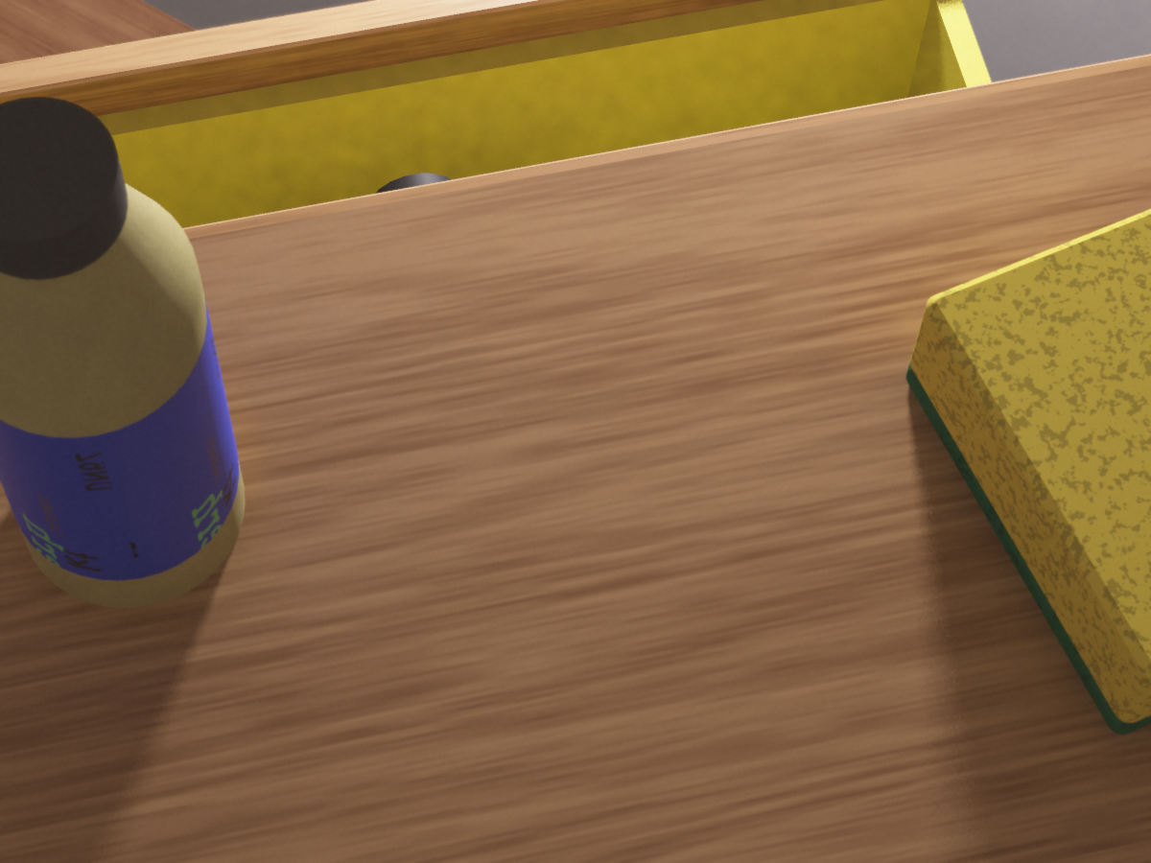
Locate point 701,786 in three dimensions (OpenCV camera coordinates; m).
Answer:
(0.027, 0.075, 0.544)

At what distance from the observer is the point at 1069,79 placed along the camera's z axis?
645 mm

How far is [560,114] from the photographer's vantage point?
83.9 centimetres

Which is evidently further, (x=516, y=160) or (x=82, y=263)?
(x=516, y=160)

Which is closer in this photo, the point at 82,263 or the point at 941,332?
the point at 82,263

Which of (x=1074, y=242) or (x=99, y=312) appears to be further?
(x=1074, y=242)

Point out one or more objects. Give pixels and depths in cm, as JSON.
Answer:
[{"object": "bottle", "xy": [105, 372], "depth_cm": 47.3}]

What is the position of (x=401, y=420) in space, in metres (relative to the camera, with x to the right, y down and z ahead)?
(-0.039, -0.002, 0.582)

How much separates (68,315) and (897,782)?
20.3 centimetres

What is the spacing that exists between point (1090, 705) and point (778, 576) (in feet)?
0.238

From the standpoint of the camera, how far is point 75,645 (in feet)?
1.823

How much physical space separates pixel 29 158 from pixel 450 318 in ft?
0.527

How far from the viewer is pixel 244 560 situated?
0.566 m

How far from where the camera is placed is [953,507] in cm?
57.6

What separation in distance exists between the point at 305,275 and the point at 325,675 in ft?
0.328

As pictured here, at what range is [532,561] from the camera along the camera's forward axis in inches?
22.33

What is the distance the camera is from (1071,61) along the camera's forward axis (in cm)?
136.4

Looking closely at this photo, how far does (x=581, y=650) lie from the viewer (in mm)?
558
